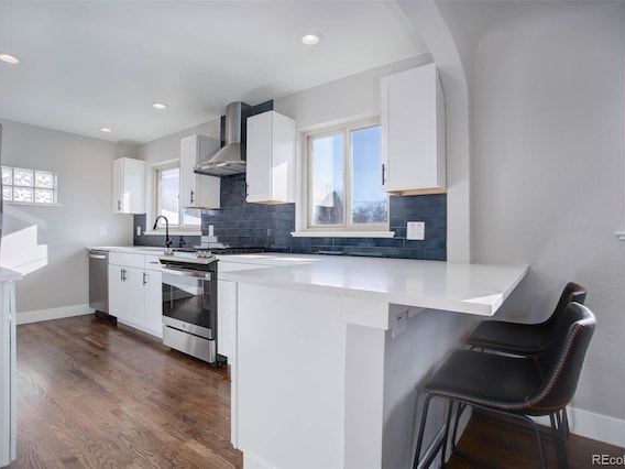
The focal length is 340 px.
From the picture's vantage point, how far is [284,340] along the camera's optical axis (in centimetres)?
137

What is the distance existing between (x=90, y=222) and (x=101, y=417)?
3447 millimetres

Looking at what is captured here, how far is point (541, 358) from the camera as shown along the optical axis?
1453 millimetres

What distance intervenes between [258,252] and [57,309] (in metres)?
3.03

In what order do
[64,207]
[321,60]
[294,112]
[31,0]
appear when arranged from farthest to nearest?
[64,207], [294,112], [321,60], [31,0]

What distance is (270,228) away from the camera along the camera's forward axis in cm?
335

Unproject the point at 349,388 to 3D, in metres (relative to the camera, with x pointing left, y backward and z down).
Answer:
(-0.13, -1.15, 0.53)

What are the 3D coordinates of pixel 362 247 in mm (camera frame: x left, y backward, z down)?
(-401, -2693, 102)

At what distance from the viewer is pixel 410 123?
2.13 metres

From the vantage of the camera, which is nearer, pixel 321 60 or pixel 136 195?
pixel 321 60

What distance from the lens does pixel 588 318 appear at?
3.38ft

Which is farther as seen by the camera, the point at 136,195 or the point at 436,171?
the point at 136,195

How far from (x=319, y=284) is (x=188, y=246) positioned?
11.4 feet

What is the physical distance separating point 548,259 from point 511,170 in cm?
58

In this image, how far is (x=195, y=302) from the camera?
289 centimetres

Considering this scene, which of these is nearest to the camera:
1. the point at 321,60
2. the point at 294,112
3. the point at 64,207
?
the point at 321,60

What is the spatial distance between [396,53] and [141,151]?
404cm

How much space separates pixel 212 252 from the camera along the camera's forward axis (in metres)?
2.88

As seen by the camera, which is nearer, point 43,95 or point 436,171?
point 436,171

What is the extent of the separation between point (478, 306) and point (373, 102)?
218cm

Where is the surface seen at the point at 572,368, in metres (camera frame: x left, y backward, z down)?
(-0.78, -1.01, 0.40)

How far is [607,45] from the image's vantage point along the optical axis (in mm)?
1829

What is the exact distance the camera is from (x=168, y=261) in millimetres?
3137
